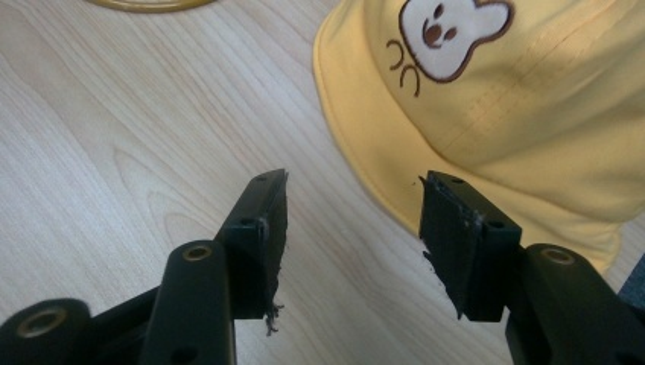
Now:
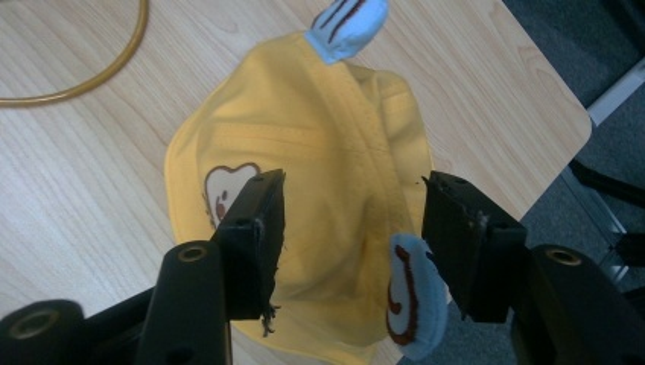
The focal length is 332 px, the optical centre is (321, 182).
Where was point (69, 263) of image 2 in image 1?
[225, 164]
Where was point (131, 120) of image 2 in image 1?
[271, 21]
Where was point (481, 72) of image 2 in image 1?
out of view
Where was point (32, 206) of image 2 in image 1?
[183, 106]
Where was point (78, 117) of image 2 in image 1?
[219, 20]
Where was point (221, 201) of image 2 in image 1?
[433, 20]
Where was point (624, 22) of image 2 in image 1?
out of view
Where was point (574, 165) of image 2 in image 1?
out of view
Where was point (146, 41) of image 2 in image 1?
out of view
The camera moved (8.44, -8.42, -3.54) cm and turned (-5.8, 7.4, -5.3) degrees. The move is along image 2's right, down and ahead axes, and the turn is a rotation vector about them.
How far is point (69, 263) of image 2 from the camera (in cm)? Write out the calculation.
Same point in image 1: (225, 164)
Lens distortion: small
Corrected for the turn = (225, 164) rotated by (5.8, -7.4, 5.3) degrees = (179, 117)
Parallax in y = 117 - 263 = -146 px
Pixels from centre = 117 - 182 = -65 px
Depth = (focal length × move down - pixels from centre × move ahead) / parallax = (332 × (-8.42) - (-65) × (-3.54)) / (-146) = (-2795.44 - 230.1) / (-146) = -3025.54 / (-146) = 20.7 cm
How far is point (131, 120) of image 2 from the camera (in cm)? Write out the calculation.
Same point in image 1: (271, 21)
Lens distortion: small
Corrected for the turn = (271, 21) rotated by (5.8, -7.4, 5.3) degrees = (240, -34)
Parallax in y = -34 - 120 = -154 px
Pixels from centre = -34 - 182 = -216 px
Depth = (focal length × move down - pixels from centre × move ahead) / parallax = (332 × (-8.42) - (-216) × (-3.54)) / (-154) = (-2795.44 - 764.64) / (-154) = -3560.08 / (-154) = 23.1 cm
